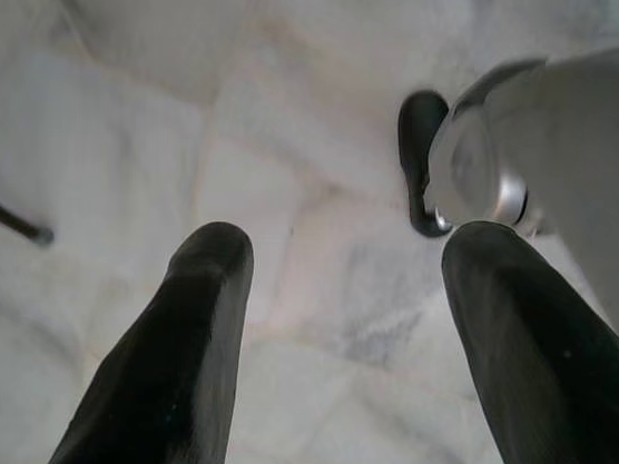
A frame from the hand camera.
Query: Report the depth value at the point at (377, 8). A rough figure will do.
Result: Maybe 53 centimetres.
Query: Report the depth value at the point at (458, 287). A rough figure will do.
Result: Maybe 9 centimetres.
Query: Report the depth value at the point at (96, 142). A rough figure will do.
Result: Maybe 58 centimetres.
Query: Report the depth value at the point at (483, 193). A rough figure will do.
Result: Maybe 26 centimetres.
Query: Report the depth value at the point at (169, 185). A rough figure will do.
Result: Maybe 60 centimetres.
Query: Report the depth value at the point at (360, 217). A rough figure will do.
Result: Maybe 59 centimetres.
